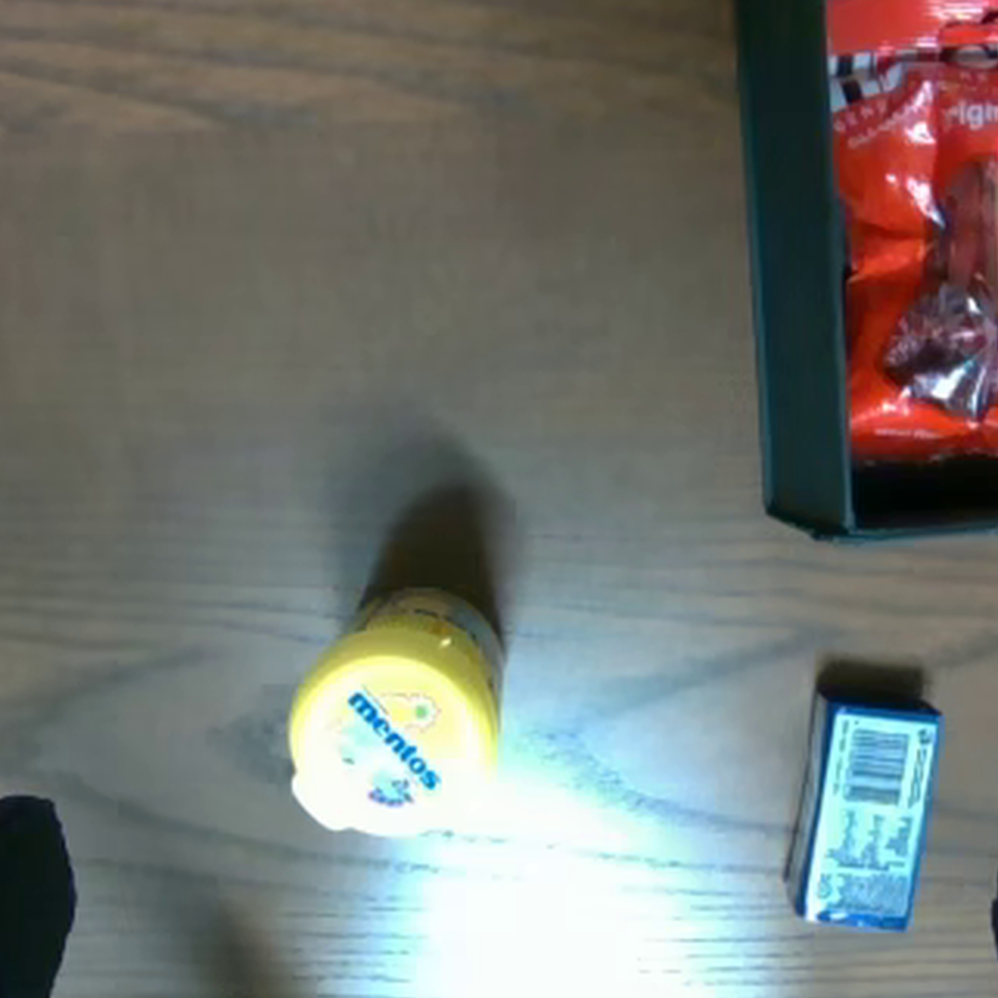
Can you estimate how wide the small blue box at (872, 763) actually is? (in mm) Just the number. 41
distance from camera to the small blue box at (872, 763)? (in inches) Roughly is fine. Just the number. 13
